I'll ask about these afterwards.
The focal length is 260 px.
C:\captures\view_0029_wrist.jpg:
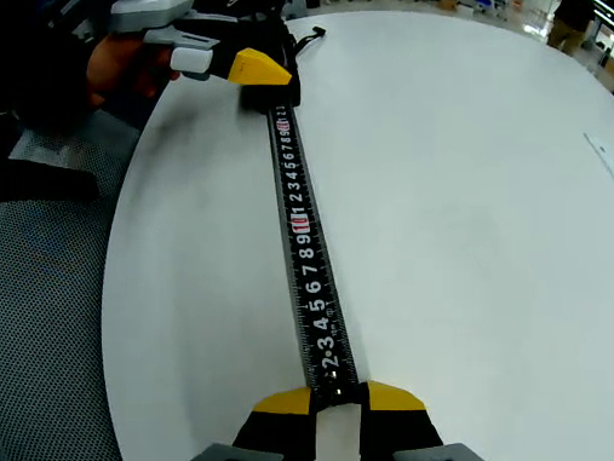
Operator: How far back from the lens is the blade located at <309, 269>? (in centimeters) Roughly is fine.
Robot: 13
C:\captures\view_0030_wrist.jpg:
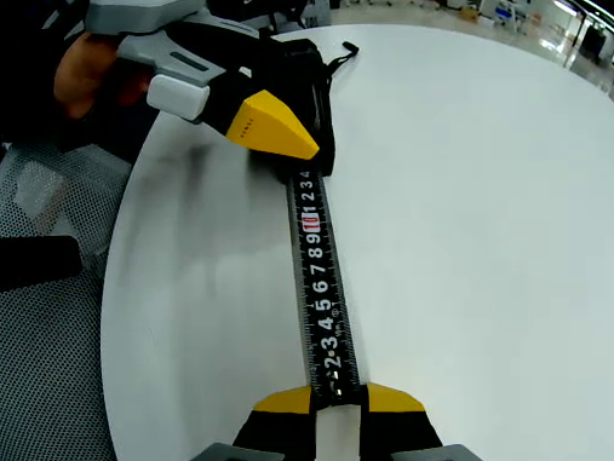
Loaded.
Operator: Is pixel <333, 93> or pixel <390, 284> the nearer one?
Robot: pixel <390, 284>
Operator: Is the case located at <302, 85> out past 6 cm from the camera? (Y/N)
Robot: Y
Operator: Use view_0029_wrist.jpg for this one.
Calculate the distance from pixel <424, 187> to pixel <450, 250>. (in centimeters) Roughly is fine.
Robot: 5
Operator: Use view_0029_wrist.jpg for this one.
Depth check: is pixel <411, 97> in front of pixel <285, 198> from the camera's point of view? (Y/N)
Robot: N
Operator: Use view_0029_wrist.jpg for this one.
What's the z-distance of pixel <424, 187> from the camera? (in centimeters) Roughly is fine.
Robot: 16
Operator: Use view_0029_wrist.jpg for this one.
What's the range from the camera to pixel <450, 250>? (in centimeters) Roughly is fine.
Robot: 14
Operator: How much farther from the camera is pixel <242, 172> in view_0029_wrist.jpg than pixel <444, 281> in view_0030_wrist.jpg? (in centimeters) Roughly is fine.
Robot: 6
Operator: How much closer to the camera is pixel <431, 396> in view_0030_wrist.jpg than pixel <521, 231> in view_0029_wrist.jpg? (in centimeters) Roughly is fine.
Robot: 3
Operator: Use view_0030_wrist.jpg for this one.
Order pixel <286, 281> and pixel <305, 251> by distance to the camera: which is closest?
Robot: pixel <305, 251>
